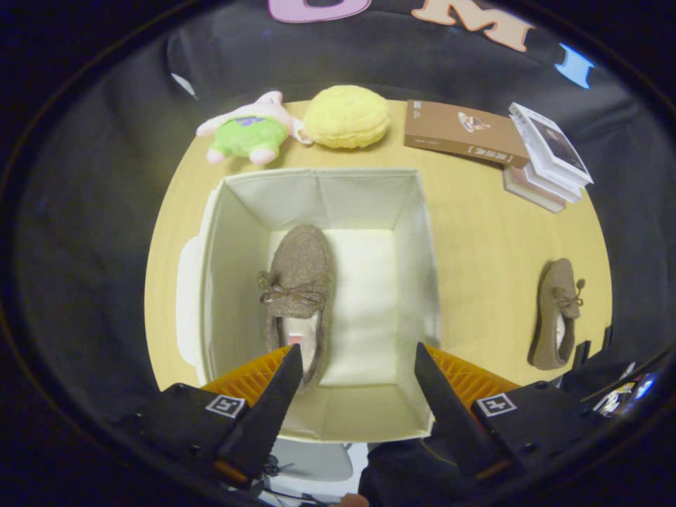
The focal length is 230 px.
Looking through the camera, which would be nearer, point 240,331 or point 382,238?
point 240,331

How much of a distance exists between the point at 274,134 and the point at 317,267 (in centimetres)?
28.9

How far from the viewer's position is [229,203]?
0.741ft

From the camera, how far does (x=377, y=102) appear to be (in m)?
0.328

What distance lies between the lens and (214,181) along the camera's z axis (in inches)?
16.60

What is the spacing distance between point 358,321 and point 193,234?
352mm

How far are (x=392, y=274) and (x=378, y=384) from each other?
18.5cm

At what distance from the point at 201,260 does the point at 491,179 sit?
517mm

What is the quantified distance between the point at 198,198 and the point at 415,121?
0.484 meters

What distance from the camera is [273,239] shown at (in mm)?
345

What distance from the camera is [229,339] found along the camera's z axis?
0.203 metres

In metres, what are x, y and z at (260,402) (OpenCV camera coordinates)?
(-0.036, 0.071, 0.074)

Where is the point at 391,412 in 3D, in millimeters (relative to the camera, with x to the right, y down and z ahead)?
(51, 195, 184)

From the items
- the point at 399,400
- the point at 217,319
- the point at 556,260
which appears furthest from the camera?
the point at 556,260

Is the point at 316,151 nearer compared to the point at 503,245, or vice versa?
the point at 503,245

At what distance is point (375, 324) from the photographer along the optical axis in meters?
0.303

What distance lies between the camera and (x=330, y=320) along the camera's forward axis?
0.309m

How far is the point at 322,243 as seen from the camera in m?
0.296

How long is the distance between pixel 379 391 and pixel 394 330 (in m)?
0.101

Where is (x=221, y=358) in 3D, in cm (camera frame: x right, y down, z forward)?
(-11.4, 11.1, 17.7)

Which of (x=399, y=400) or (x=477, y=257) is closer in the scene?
(x=399, y=400)

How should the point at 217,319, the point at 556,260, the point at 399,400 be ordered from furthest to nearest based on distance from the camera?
the point at 556,260 → the point at 399,400 → the point at 217,319

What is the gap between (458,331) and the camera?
294 millimetres
